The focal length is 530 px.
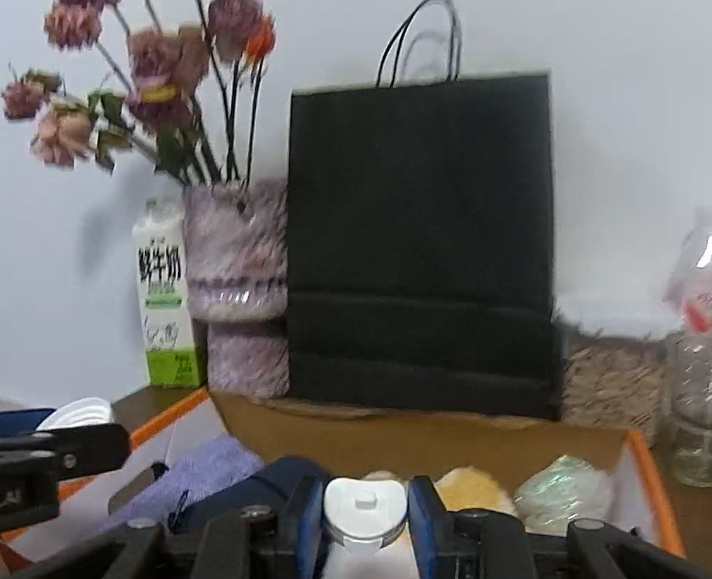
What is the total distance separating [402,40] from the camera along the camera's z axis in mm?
547

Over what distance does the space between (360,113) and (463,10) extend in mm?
187

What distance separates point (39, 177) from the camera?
0.83 meters

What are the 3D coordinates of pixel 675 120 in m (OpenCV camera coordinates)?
(0.322, -0.185, 0.449)

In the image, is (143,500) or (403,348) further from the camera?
(403,348)

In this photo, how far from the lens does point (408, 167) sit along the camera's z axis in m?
0.46

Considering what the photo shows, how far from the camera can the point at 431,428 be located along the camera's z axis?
14.09 inches

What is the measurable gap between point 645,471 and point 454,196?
277 millimetres

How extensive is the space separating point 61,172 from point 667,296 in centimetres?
91.9

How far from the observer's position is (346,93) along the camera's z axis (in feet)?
1.57

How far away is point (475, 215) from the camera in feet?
1.45

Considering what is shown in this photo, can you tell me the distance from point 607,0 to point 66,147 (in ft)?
1.91

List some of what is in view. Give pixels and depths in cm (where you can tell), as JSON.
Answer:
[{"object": "white lid", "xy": [78, 413]}, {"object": "yellow plush toy", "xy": [474, 487], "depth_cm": 27.6}, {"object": "greenish wrapper", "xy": [563, 487], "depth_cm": 28.0}]

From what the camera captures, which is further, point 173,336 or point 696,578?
point 173,336

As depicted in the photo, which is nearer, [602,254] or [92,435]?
[92,435]

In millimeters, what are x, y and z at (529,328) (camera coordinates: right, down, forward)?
(148, 31, 434)

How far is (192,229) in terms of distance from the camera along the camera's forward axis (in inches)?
21.58

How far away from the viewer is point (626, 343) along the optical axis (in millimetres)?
406
